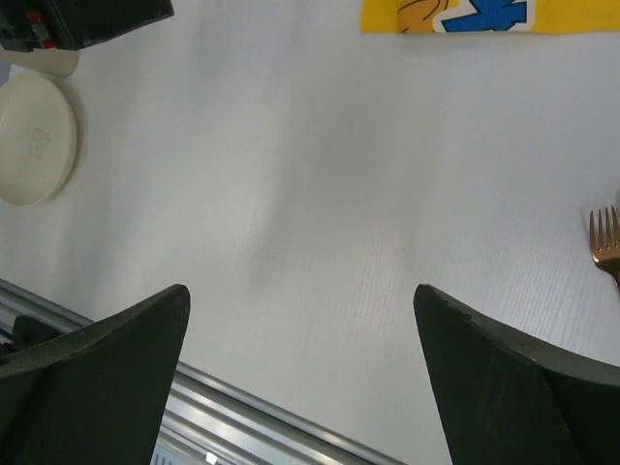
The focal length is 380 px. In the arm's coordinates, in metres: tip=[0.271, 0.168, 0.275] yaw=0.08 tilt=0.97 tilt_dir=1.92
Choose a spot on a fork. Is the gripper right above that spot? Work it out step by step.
Fork: at (604, 246)
Spot straight below the gripper: (393, 266)
Gap right in the picture ≈ 0.183 m
Gap up in the picture ≈ 0.020 m
Picture right, in the arm's axes = (cos(yaw), sin(yaw)) = (cos(0.08), sin(0.08)) = (0.997, 0.080)
Picture up, in the arm's axes = (-sin(yaw), cos(yaw)) = (-0.080, 0.997)
Move = gap right × picture right + gap up × picture up = 0.183 × (0.997, 0.080) + 0.020 × (-0.080, 0.997) = (0.181, 0.035) m
New position = tip + move = (0.271, 0.168) + (0.181, 0.035) = (0.452, 0.203) m
Length of the move = √(0.181² + 0.035²) = 0.184 m
Lined up (within 0.02 m)? 0.184 ≥ 0.02, so no
